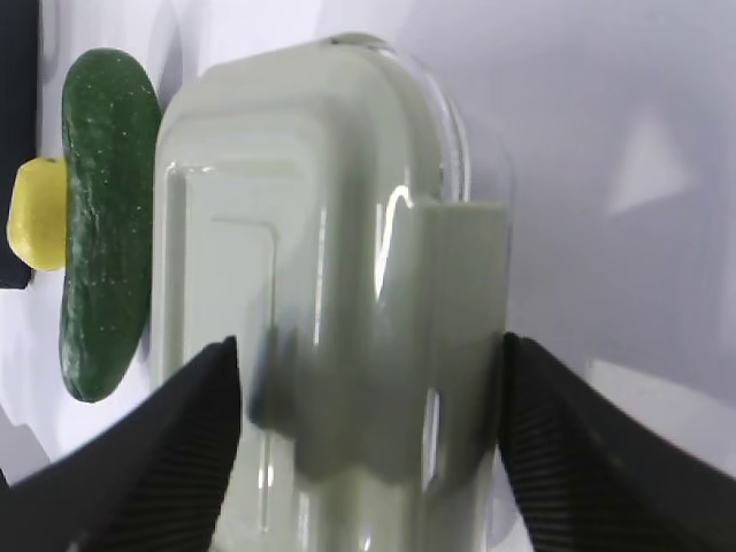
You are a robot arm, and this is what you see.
The fingertips would come level with the cucumber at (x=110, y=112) after a forward move of 16 cm.
Measured against the claw, the lemon lies left.
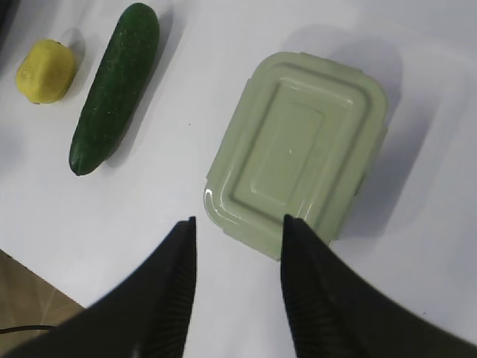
The fingertips would come level with the cucumber at (x=120, y=81) after a forward move of 25 cm.
Measured against the claw, the lemon lies left.
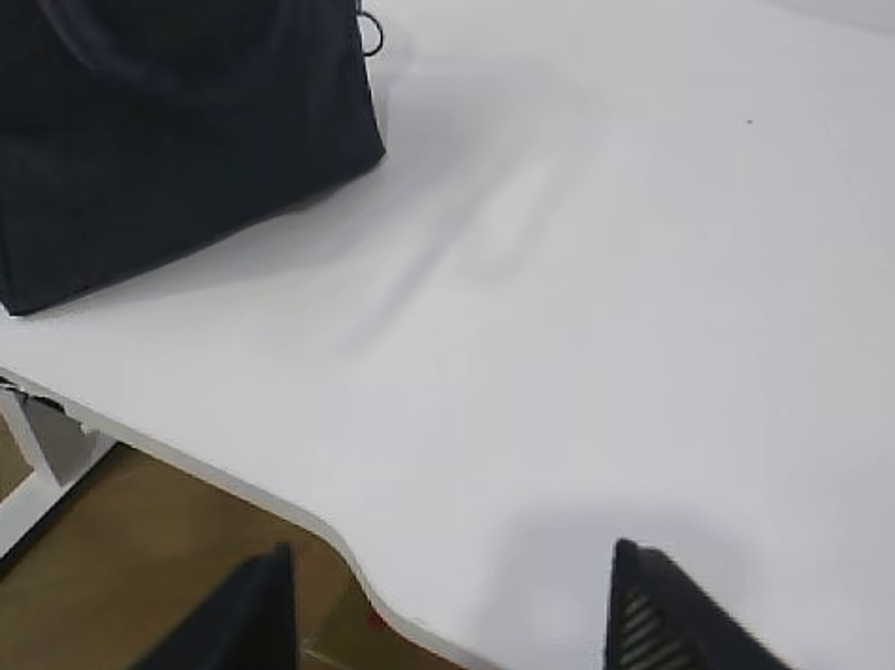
The fingertips would come level with the handle at (x=87, y=38) after a forward move of 29 cm.
Measured against the claw, the handle at (x=87, y=38) lies left.
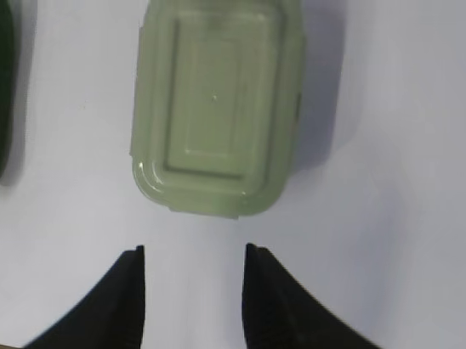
The fingertips would come level with the lid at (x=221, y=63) after a forward move of 16 cm.
Measured against the claw, the lid lies right.
